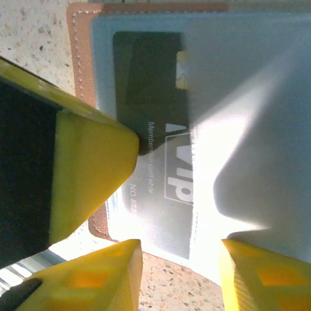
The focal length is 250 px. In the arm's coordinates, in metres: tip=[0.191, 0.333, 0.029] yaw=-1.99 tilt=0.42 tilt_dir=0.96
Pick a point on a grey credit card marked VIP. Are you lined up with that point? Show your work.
Grey credit card marked VIP: at (157, 129)
Where the gripper would land: (193, 231)
Offset right in the picture ≈ -0.013 m
Offset up in the picture ≈ 0.042 m
Picture right, in the arm's axes = (cos(yaw), sin(yaw)) = (cos(-1.99), sin(-1.99)) = (-0.407, -0.913)
Picture up, in the arm's axes = (-sin(yaw), cos(yaw)) = (0.913, -0.407)
Move = offset right × picture right + offset up × picture up = -0.013 × (-0.407, -0.913) + 0.042 × (0.913, -0.407) = (0.044, -0.005) m
New position = tip + move = (0.191, 0.333) + (0.044, -0.005) = (0.235, 0.328) m
Length of the move = √(0.044² + (-0.005)²) = 0.044 m
Lined up (within 0.02 m)? 0.044 ≥ 0.02, so no
